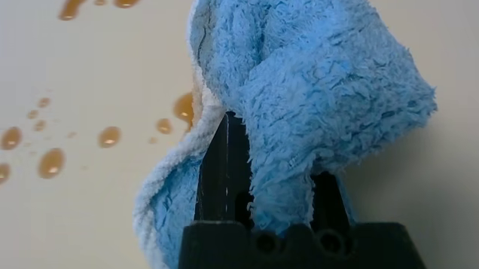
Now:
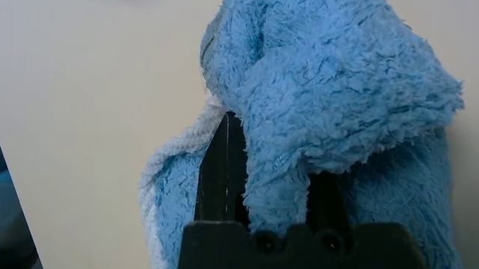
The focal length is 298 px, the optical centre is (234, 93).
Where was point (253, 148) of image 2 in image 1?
moved
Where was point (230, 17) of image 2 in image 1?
moved
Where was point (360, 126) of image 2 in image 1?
moved
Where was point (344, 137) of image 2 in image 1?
moved
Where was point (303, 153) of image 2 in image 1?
moved
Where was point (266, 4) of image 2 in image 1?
moved
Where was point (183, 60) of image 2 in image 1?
out of view
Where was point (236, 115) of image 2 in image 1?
on the gripper
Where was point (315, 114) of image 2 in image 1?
moved
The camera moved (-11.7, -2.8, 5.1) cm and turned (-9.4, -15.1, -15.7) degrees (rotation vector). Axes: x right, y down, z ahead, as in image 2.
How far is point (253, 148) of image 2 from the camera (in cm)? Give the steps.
Same point in image 1: it moved, so can't triangulate
Estimated depth ≈ 8.1 cm
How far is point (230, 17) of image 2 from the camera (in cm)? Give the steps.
Same point in image 1: it moved, so can't triangulate
Estimated depth ≈ 10.4 cm
